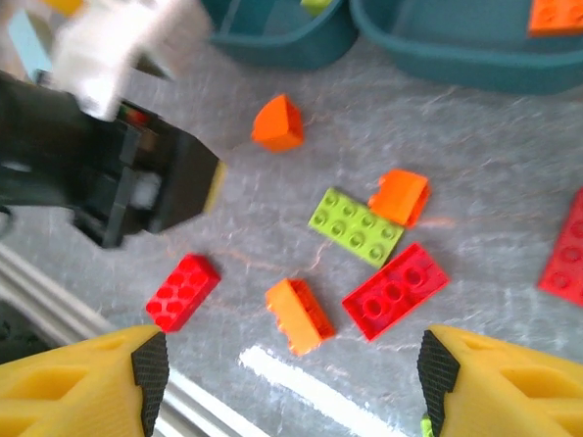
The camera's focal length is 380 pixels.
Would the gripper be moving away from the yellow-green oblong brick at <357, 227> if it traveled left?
Yes.

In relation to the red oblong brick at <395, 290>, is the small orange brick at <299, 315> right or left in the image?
left

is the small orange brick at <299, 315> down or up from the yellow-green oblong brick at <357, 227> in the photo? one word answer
down

